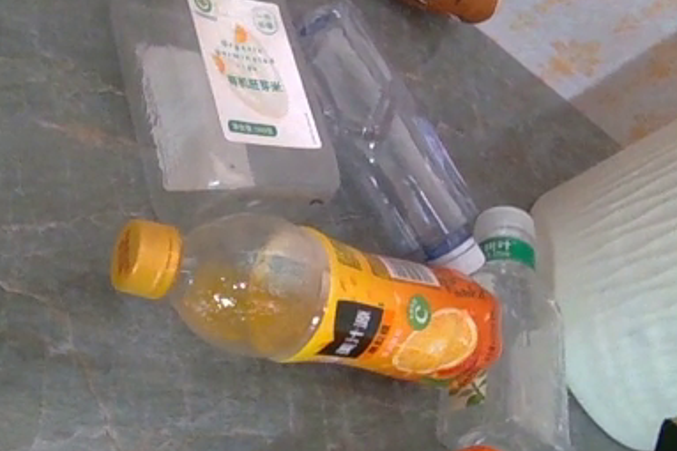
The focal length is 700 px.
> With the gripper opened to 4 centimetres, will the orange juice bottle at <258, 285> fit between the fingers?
No.
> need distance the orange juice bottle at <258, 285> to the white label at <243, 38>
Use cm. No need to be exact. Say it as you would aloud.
Thirteen centimetres.
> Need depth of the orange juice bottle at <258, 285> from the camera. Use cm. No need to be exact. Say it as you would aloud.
Twenty-eight centimetres.
